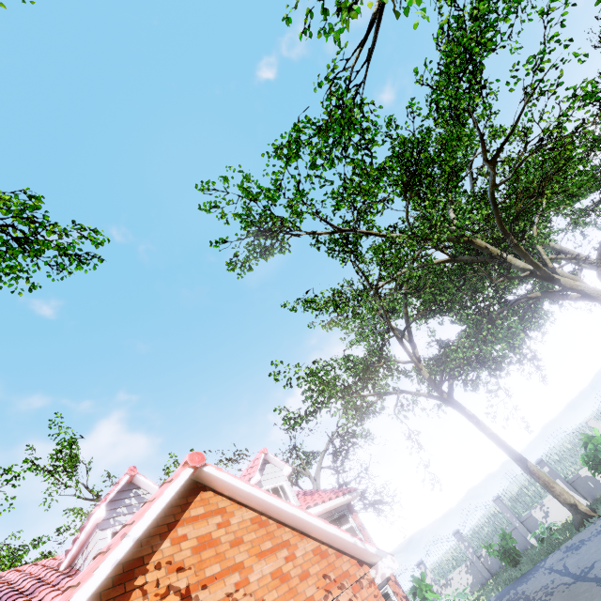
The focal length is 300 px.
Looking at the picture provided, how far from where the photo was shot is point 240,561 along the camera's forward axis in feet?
14.8

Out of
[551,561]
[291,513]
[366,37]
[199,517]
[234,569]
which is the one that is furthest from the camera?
[551,561]

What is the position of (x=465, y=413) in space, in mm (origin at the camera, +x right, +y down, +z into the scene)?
(9358, 6425, 17062)

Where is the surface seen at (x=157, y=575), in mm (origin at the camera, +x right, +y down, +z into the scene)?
(-1820, 3490, 3818)

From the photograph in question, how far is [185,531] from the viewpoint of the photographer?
14.5 feet

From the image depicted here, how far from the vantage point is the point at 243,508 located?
17.1 ft

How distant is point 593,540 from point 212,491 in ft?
49.5

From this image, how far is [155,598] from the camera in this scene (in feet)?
11.9

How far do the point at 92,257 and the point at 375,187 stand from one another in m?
9.72

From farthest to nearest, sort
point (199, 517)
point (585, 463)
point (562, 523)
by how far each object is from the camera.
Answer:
point (562, 523)
point (585, 463)
point (199, 517)

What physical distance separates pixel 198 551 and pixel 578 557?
48.0 feet

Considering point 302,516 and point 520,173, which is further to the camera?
point 520,173

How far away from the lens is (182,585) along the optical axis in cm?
388

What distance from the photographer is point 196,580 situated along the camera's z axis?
4008mm

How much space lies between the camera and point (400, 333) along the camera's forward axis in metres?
21.1

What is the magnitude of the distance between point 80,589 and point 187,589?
1.33 metres

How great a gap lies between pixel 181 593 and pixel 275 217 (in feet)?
43.1

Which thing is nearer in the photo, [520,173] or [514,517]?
[520,173]

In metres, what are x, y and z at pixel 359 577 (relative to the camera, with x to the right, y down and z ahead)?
(1.06, 5.01, 5.42)

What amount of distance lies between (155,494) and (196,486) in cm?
80

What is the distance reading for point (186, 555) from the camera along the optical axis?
13.7 feet

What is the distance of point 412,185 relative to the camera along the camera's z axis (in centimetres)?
1557
